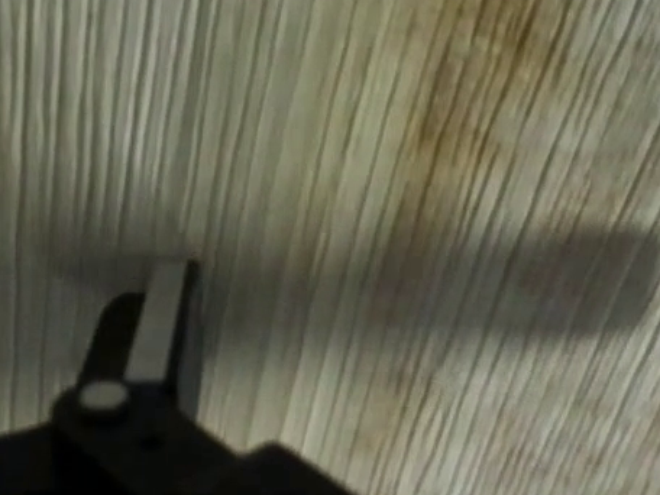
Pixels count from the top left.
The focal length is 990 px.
### Is the spot at pixel (10, 100) nearer the camera than the spot at pixel (387, 382) is? Answer in JSON.
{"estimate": true}

### If I'm looking through this camera, how far away is the spot at pixel (459, 54)? [cm] Answer in JSON.
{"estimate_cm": 15.0}

### Guess how far the spot at pixel (505, 94) is from the lens. [cm] Answer in JSON.
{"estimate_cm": 15.5}

### Estimate depth: the spot at pixel (183, 469). [cm] Answer in JSON.
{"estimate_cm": 10.3}

### I'd like to know the distance between the spot at pixel (459, 54) and the spot at pixel (387, 382). [cm] Answer in JSON.
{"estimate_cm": 6.0}

### Can you tell how far the spot at pixel (300, 194) is from the camera? [cm] Answer in JSON.
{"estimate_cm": 15.5}

### Taking 10 centimeters as the threshold, is the spot at pixel (246, 401) beyond it from the camera? Answer in JSON.
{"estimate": true}

